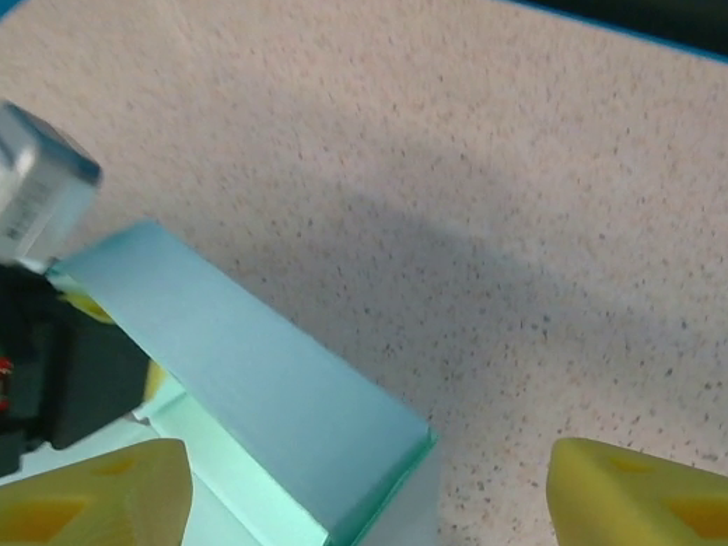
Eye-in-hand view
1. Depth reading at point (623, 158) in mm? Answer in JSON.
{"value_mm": 379}
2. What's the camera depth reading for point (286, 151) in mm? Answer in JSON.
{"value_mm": 420}
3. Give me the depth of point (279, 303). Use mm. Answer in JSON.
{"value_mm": 362}
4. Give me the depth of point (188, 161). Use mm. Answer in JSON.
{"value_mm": 428}
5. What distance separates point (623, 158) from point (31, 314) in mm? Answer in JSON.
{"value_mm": 364}
